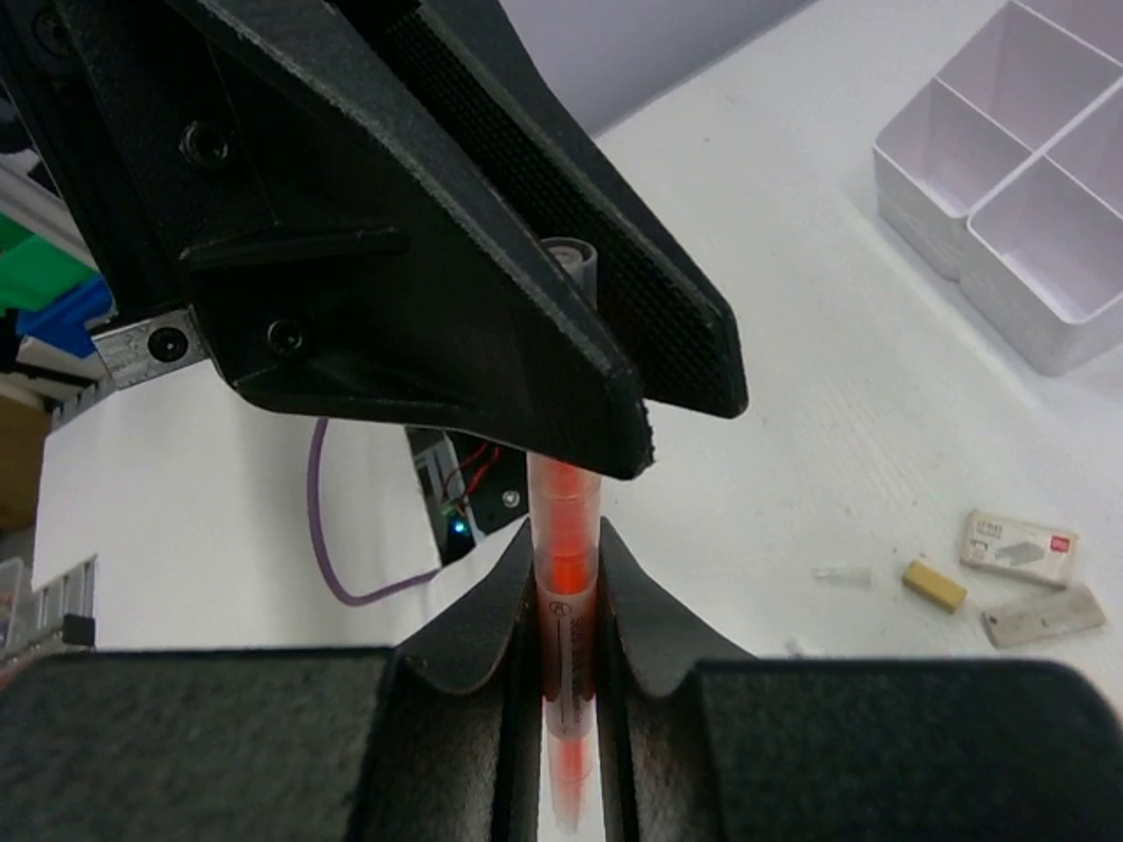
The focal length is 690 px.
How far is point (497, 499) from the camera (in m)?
0.542
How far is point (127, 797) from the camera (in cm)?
3.0
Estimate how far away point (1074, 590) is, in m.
0.371
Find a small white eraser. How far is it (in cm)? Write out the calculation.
Location: (1001, 544)
Edge pixels: (1012, 576), (1024, 523)
Apparent size = sqrt((1024 - 1012)^2 + (576 - 523)^2) = 54 px
Actual size: about 3.1 cm
Depth = focal length * actual size / apparent size = 690 * 3.1 / 54 = 39.6 cm
